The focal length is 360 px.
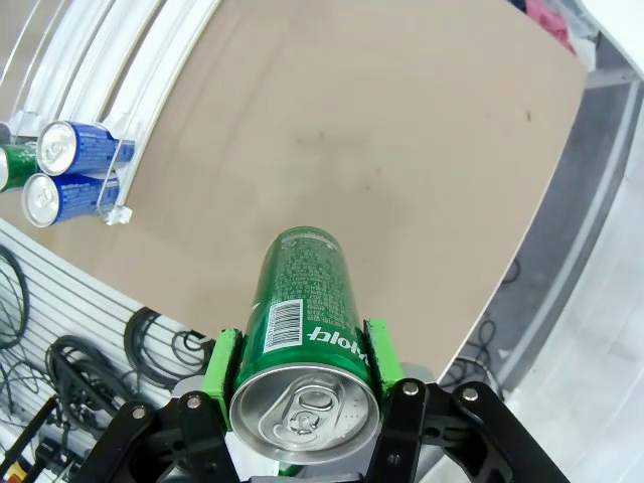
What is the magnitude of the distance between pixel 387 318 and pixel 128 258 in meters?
0.347

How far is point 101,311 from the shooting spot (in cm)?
59.4

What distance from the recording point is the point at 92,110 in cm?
37.3

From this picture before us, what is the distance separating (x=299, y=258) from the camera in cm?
17.3

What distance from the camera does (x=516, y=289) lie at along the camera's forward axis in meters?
1.400

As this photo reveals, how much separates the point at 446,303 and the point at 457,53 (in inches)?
12.78

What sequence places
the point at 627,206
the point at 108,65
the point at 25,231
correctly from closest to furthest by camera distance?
the point at 108,65 < the point at 25,231 < the point at 627,206

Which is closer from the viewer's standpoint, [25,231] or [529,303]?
[25,231]

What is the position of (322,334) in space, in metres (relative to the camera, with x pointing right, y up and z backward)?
(0.000, -0.028, -0.118)

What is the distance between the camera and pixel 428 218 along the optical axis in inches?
17.17

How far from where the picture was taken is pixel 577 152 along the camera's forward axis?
4.248 ft

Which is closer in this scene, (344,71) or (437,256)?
(344,71)

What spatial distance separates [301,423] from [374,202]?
342 millimetres

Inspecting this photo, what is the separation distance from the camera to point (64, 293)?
1.909ft

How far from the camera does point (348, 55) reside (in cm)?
38.8

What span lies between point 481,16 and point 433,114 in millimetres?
165

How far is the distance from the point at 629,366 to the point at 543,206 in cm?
74.6

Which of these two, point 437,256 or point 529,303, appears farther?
point 529,303

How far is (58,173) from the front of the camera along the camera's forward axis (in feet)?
0.876

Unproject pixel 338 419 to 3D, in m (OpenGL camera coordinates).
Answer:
(0.006, -0.057, -0.115)

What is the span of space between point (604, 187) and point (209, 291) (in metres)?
1.750

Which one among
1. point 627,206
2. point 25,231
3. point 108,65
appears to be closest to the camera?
point 108,65

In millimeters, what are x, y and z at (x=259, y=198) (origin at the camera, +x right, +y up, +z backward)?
(-74, 61, -421)
